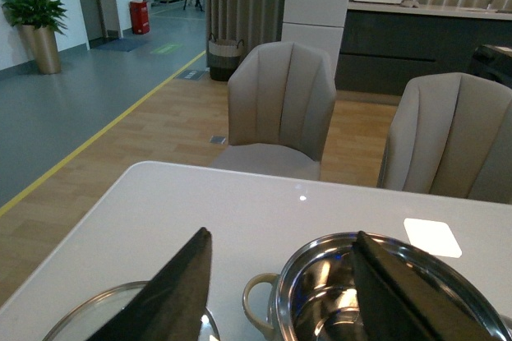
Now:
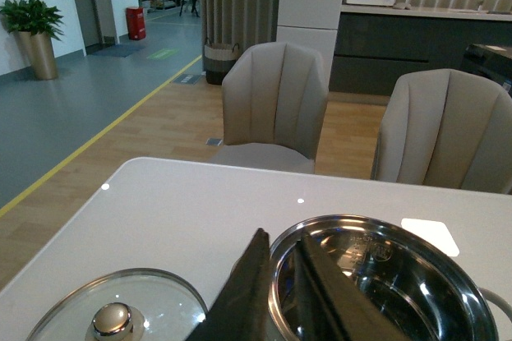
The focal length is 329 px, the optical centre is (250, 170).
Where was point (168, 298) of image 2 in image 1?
hidden
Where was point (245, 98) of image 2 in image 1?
[251, 98]
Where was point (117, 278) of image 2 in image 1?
[123, 291]
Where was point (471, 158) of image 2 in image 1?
[480, 164]
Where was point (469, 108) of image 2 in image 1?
[480, 113]
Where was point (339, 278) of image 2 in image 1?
on the gripper
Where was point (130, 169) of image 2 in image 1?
[135, 173]
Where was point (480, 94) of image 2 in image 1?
[491, 99]
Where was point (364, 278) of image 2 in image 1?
hidden
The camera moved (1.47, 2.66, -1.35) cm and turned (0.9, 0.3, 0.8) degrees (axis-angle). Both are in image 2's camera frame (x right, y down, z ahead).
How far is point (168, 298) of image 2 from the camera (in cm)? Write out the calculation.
In image 1: hidden, so can't triangulate
Depth by eye ≈ 49.2 cm
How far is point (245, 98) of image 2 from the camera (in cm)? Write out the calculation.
In image 1: (251, 98)
Lens distortion: small
With the camera's turn undone = (251, 98) rotated by (-0.9, -0.3, -0.8) degrees = (248, 103)
Parallax in y = 103 − 98 = 5 px, too small to triangulate
Depth by eye ≈ 152.0 cm
